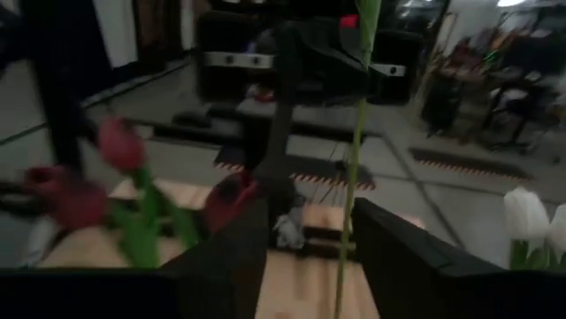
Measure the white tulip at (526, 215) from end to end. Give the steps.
Physical size ≈ 4.6 cm
Edges: (524, 190), (528, 239)
Size in pixels = √((528 - 524)² + (239 - 190)²) = 49 px
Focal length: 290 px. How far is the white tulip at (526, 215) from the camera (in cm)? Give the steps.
Depth = focal length · physical size / size in pixels = 290 · 4.6 / 49 = 27.2 cm
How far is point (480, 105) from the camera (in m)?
4.211
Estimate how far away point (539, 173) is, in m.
3.330
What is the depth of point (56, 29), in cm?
40.7
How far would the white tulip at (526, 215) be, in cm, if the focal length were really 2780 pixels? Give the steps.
Depth = focal length · physical size / size in pixels = 2780 · 4.6 / 49 = 261.0 cm
